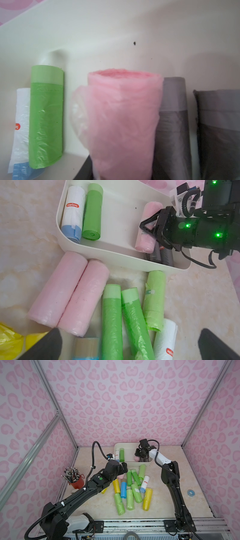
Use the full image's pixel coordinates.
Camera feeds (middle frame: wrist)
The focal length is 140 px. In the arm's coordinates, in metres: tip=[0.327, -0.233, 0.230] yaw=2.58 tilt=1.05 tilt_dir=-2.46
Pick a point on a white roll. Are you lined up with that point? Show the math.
White roll: pixel (73, 211)
Going straight down, the gripper lands at: (75, 337)
Error right in the picture ≈ -0.048 m
Error up in the picture ≈ 0.232 m
Picture right, in the arm's axes = (cos(yaw), sin(yaw)) = (cos(2.58), sin(2.58)) = (-0.846, 0.533)
Picture up, in the arm's axes = (-sin(yaw), cos(yaw)) = (-0.533, -0.846)
Move = error right × picture right + error up × picture up = -0.048 × (-0.846, 0.533) + 0.232 × (-0.533, -0.846) = (-0.083, -0.222) m
Goal = tip + move = (0.327, -0.233) + (-0.083, -0.222) = (0.244, -0.455) m
Length of the move = √((-0.083)² + (-0.222)²) = 0.237 m
Lined up (within 0.02 m)? 0.237 ≥ 0.02, so no
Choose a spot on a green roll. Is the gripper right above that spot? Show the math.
Green roll: pixel (93, 211)
Going straight down, the gripper lands at: (75, 337)
Error right in the picture ≈ -0.007 m, ignoring height (the point only appears right of the landing spot because of the viewpoint)
Error up in the picture ≈ 0.255 m
Picture right, in the arm's axes = (cos(yaw), sin(yaw)) = (cos(2.58), sin(2.58)) = (-0.846, 0.533)
Picture up, in the arm's axes = (-sin(yaw), cos(yaw)) = (-0.533, -0.846)
Move = error right × picture right + error up × picture up = -0.007 × (-0.846, 0.533) + 0.255 × (-0.533, -0.846) = (-0.130, -0.219) m
Goal = tip + move = (0.327, -0.233) + (-0.130, -0.219) = (0.197, -0.452) m
Length of the move = √((-0.130)² + (-0.219)²) = 0.255 m
Lined up (within 0.02 m)? 0.255 ≥ 0.02, so no
